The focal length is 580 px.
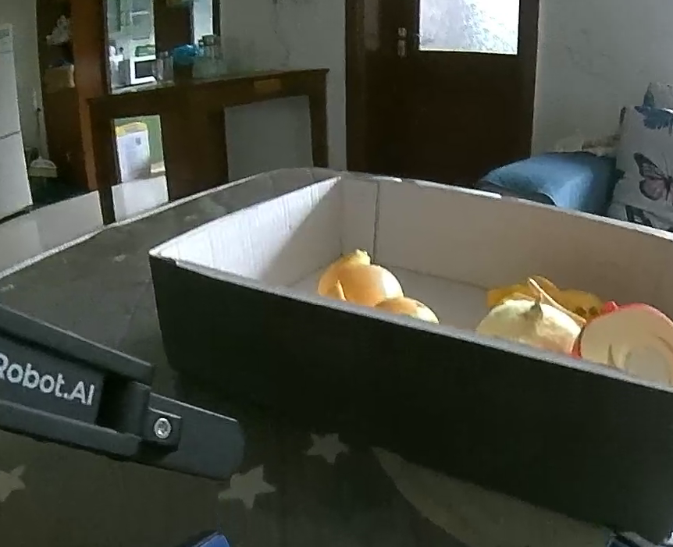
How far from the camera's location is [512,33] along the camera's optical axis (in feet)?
7.302

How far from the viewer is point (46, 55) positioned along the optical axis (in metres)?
3.814

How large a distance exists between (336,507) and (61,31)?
14.721ft

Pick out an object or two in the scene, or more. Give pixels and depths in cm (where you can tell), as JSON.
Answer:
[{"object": "red-rimmed slice", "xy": [641, 344], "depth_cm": 21.3}, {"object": "black cardboard box", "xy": [418, 395], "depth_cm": 23.3}, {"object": "orange toy", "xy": [360, 282], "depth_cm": 31.2}, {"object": "pale yellow fruit", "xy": [528, 328]}]

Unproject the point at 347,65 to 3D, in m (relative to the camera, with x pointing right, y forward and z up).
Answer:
(0.022, 2.478, 0.933)

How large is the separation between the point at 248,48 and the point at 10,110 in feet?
6.342

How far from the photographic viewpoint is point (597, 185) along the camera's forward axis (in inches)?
59.82

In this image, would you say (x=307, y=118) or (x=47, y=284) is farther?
(x=307, y=118)

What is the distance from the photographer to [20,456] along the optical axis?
268mm

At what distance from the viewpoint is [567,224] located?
36.3cm

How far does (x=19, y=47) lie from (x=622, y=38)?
392.5cm

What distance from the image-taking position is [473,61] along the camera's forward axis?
2278mm

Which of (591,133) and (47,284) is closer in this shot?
(47,284)

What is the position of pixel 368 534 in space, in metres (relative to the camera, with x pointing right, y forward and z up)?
(0.011, 0.212, -0.102)

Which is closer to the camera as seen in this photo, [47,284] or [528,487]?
[528,487]

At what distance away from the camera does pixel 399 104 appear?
8.316 ft

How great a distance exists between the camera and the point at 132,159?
3.759 metres

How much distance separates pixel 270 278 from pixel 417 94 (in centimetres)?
225.7
